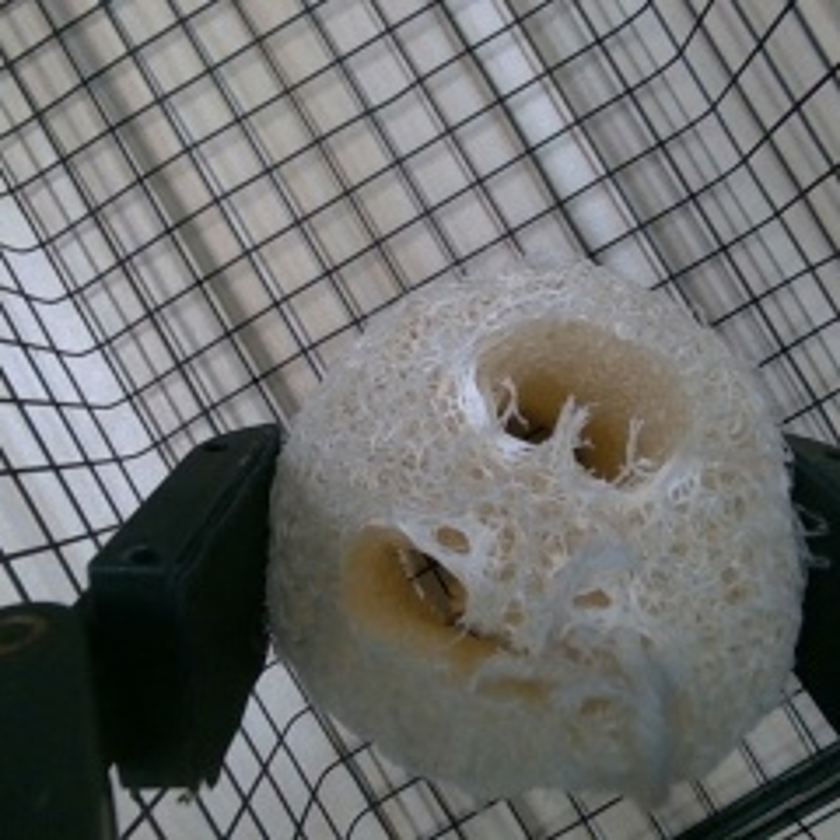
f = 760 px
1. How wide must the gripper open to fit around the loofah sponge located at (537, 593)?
about 5.6 centimetres
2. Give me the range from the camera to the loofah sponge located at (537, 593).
about 7.3 centimetres
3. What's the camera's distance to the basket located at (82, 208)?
about 16.8 centimetres
